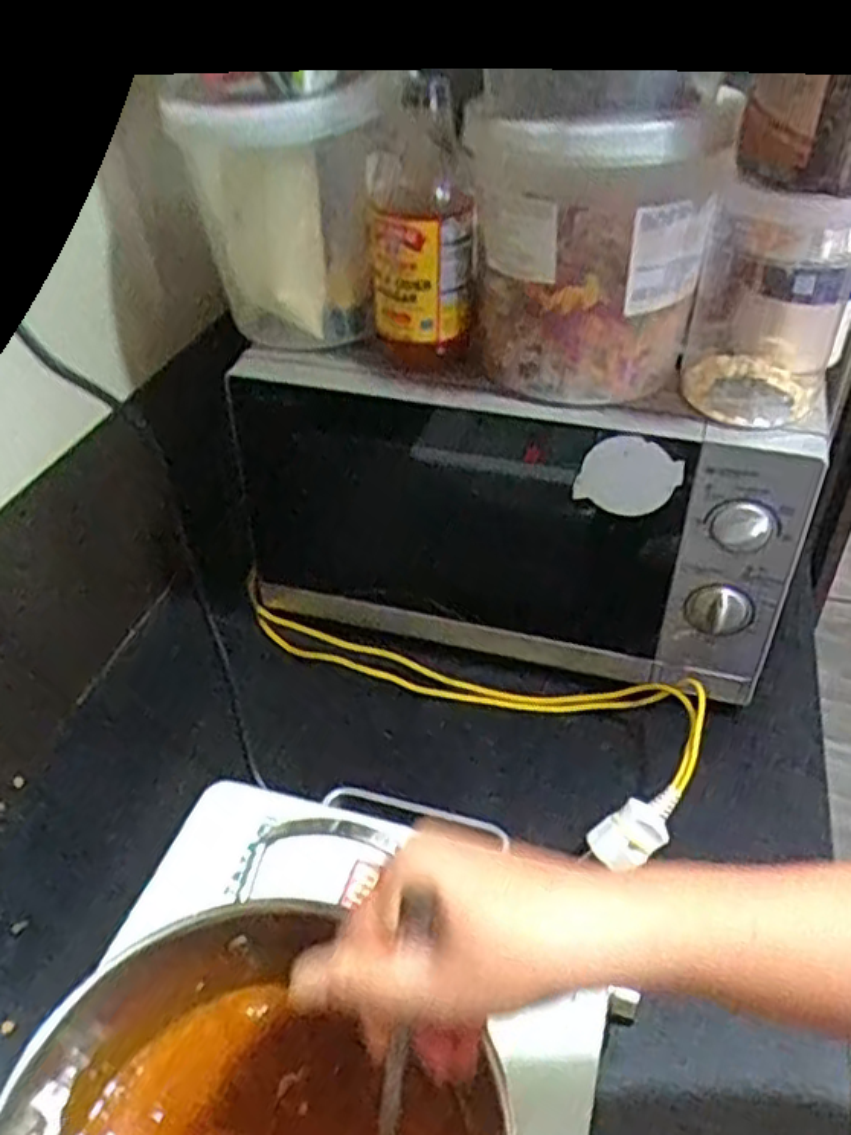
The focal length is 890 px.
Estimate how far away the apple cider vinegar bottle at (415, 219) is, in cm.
62.5
